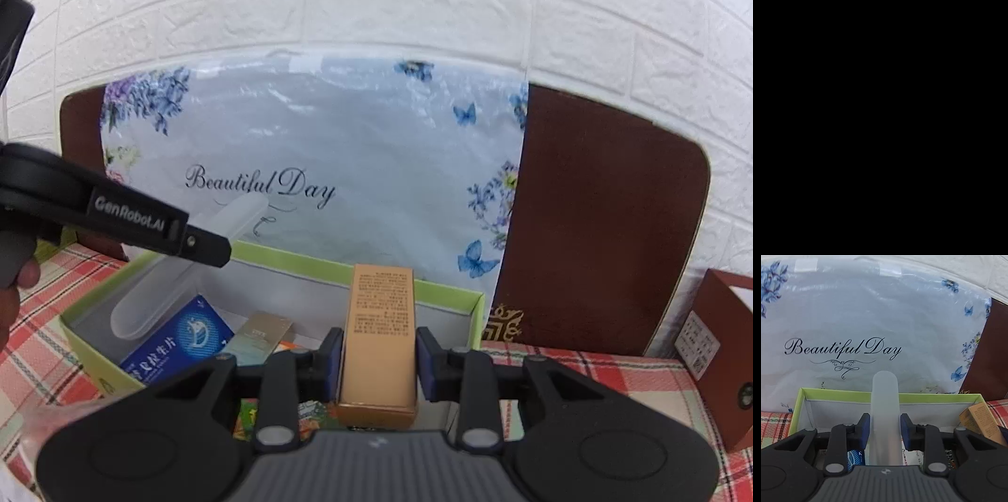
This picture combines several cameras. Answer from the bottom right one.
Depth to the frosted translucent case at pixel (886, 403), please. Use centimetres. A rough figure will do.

Close to 16 cm.

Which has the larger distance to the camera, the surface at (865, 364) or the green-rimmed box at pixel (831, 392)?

Looks like the surface at (865, 364).

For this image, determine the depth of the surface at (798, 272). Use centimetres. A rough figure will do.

Somewhere near 16 cm.

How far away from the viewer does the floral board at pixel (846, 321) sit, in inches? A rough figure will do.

Close to 8 in.

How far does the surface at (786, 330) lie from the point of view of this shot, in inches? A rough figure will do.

Estimated at 8 in.

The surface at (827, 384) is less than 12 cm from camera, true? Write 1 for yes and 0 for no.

0

